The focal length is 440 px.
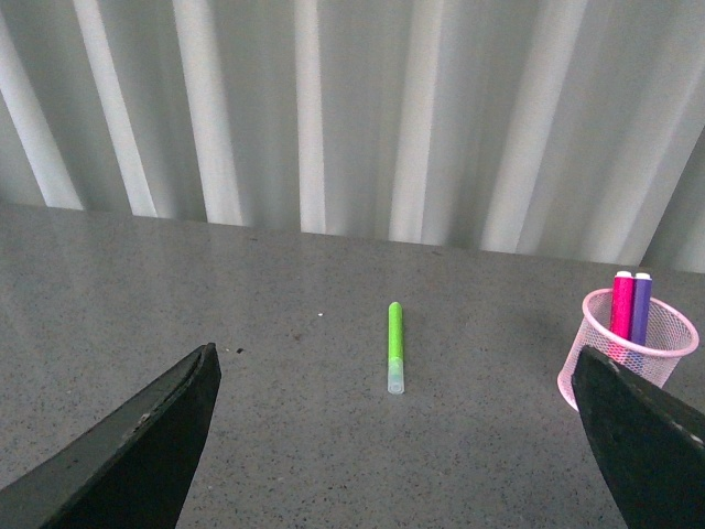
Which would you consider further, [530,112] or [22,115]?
[22,115]

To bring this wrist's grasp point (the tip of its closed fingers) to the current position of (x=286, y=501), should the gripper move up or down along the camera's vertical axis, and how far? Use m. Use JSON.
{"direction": "down", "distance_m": 0.151}

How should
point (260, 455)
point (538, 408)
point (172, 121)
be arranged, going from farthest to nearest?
point (172, 121), point (538, 408), point (260, 455)

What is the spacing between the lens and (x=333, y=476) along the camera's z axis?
1.134ft

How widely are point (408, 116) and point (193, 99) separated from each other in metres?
0.299

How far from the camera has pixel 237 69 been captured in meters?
0.600

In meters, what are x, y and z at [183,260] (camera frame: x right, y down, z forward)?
(-0.240, -0.015, 0.622)

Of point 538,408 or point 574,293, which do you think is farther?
point 574,293

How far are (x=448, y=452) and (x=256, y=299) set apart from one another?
29.2 centimetres

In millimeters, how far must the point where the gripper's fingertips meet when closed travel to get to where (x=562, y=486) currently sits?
327

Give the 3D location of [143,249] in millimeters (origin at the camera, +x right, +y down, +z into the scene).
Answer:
(-307, -31, 643)

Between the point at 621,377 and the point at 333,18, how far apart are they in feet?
1.854

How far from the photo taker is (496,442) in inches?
14.95

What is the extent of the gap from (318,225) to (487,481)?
452 millimetres

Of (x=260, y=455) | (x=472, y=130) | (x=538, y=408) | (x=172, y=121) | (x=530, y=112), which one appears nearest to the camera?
(x=260, y=455)

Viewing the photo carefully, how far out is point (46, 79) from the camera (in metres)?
0.644

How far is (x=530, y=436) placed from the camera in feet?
1.266

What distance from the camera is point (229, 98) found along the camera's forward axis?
0.609 meters

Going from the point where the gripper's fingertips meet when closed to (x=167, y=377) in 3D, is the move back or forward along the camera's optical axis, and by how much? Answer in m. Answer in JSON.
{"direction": "back", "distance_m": 0.018}

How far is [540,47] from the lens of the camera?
525 millimetres

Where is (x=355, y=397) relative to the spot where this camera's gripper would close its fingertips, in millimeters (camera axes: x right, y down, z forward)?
(-6, 98, 315)

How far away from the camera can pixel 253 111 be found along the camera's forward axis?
2.117 feet

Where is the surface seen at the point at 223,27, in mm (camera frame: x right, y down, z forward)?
(-167, -314, 562)

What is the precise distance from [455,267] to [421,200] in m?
0.110

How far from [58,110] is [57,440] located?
53.4 cm

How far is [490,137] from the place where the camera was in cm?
62.8

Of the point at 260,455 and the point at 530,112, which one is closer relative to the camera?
the point at 260,455
